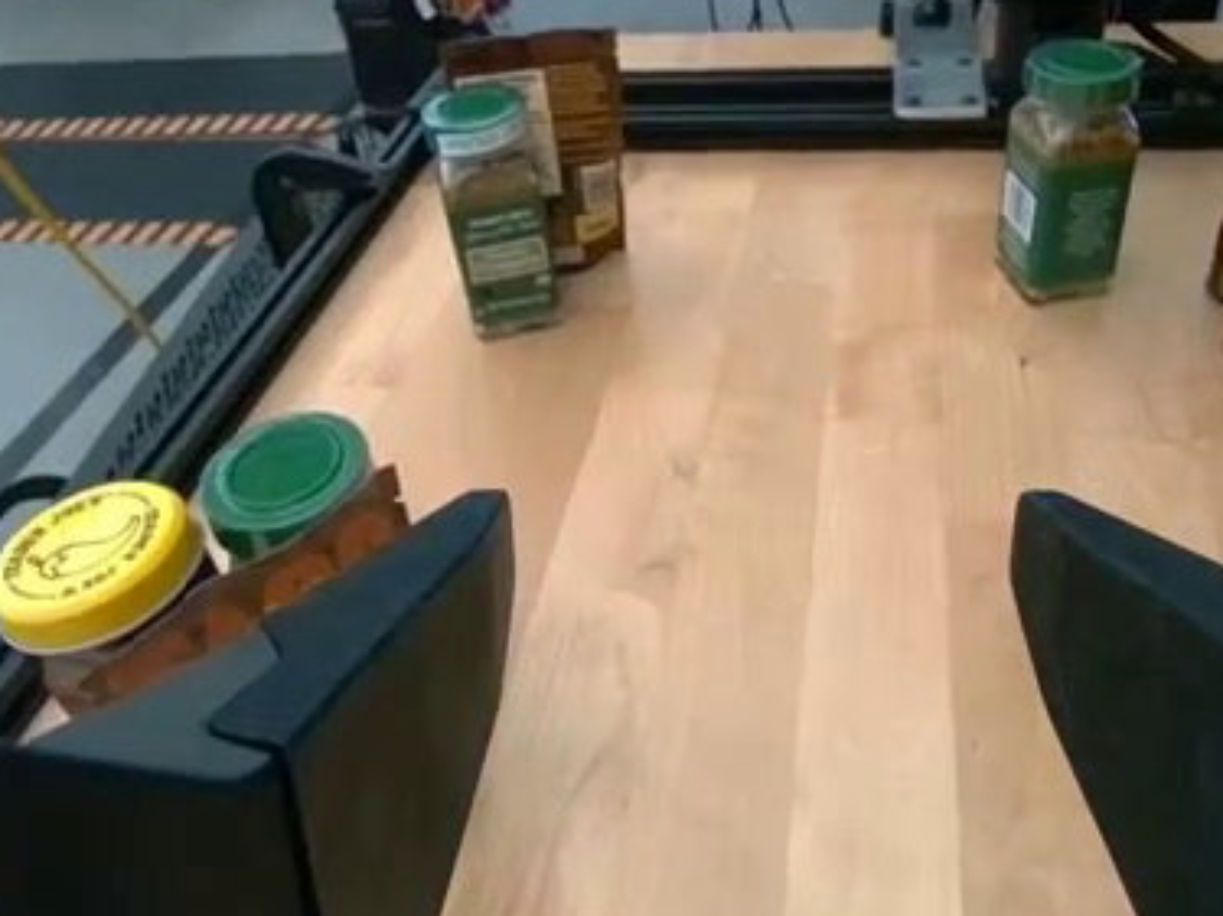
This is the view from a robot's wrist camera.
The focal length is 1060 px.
Prompt: How do I get the packet seen at x=559, y=66 to the location of the yellow lid seen at x=92, y=568? Answer in camera directions: left/right, up/down, forward/back.
A: left: 91 mm; up: 183 mm; back: 219 mm
B: right: 91 mm; up: 183 mm; back: 219 mm
C: left: 91 mm; down: 183 mm; back: 219 mm
D: right: 91 mm; down: 183 mm; back: 219 mm
Response: C

Prompt: To reach the yellow lid in this image, which way should the green-lidded jar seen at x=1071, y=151 go vertically?
A: down
B: up
Response: A

Prompt: When the green-lidded jar is moved to the packet, does it go right or left in the photo?
A: left
B: right
Response: A

Prompt: Estimate the width of the green-lidded jar: is it below 110 mm?
A: No
B: Yes
Response: B

Prompt: Does the green-lidded jar have to move farther from or closer to the camera to get to the yellow lid?
A: farther
B: closer
Response: B

